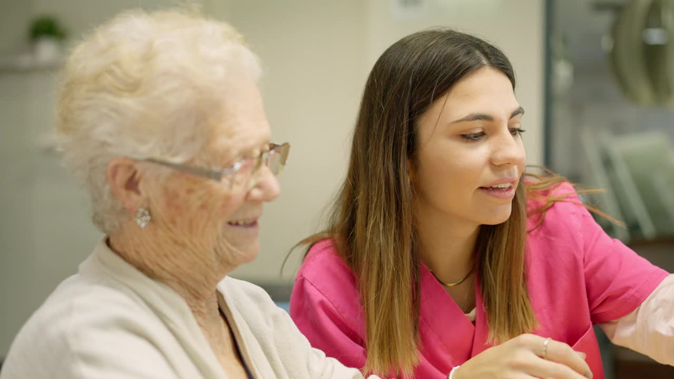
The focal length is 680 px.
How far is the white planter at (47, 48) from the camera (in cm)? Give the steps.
Opposite edges: (32, 50), (61, 50)
True span ≈ 16.6 cm
Apparent span = 61 - 32 = 29 px
Depth = focal length * true span / apparent span = 680 * 16.6 / 29 = 389.2 cm
